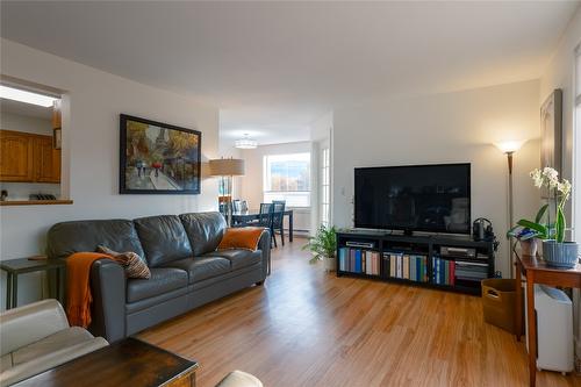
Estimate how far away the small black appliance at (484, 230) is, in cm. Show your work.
Edges: (482, 217), (482, 240)
Real span ≈ 25.4 cm
Span in pixels = 240 − 217 = 23 px
Focal length ≈ 320 px
Distance from the camera = focal length × real span / span in pixels = 320 × 25.4 / 23 = 353.4 cm
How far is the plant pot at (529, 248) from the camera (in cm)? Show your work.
Edges: (519, 247), (537, 247)
Real span ≈ 13.1 cm
Span in pixels = 537 − 519 = 18 px
Distance from the camera = focal length × real span / span in pixels = 320 × 13.1 / 18 = 232.9 cm
